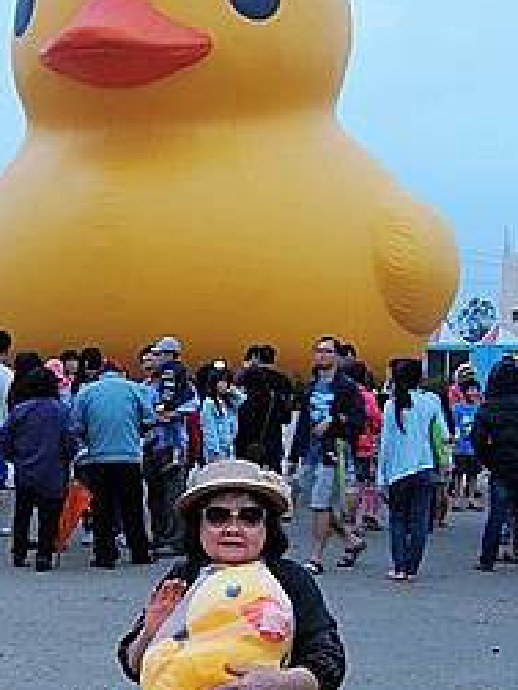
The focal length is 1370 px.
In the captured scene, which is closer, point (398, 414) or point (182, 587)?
point (182, 587)

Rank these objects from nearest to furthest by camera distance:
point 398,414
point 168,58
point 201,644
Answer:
1. point 201,644
2. point 398,414
3. point 168,58

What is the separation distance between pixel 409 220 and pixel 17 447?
18.4 ft

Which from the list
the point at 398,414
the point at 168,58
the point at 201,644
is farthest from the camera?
the point at 168,58

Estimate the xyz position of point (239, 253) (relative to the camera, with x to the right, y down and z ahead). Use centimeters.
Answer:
(-18, -82, 1249)

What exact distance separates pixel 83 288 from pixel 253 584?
32.0 ft

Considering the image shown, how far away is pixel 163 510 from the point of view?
32.0ft

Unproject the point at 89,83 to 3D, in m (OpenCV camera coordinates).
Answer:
(-1.55, -2.37, 12.60)

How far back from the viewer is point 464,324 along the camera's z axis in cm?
4867

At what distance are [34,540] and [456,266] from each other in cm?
561

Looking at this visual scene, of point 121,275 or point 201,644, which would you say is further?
point 121,275

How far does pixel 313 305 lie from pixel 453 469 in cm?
202

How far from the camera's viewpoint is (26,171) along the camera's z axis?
13540 mm

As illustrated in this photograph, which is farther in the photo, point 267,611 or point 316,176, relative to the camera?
point 316,176

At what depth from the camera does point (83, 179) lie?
12828mm

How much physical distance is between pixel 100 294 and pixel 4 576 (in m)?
4.60

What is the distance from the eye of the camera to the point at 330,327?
1284cm

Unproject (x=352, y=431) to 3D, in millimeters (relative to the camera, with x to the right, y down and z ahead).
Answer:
(600, 559, 8858)

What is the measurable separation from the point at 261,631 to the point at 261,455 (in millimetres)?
6994

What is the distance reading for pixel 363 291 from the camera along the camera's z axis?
1294 centimetres

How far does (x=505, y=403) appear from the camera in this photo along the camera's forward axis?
9.10 m

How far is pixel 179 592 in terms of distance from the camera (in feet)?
10.6

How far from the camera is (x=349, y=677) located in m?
5.93
